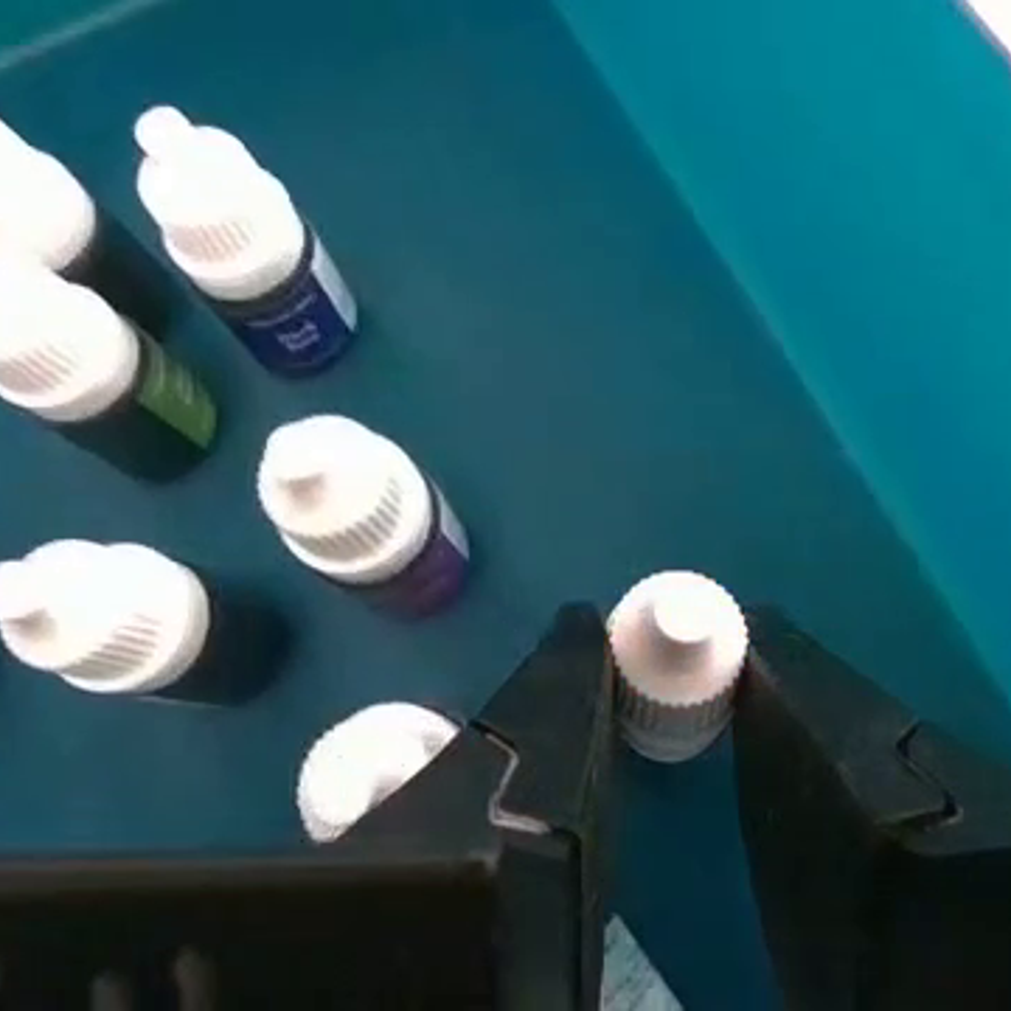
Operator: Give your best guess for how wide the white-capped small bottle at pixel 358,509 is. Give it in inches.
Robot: about 0.7 in
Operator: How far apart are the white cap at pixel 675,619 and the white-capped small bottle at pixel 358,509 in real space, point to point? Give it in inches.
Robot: about 1.5 in
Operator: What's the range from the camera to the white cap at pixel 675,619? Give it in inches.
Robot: about 3.7 in
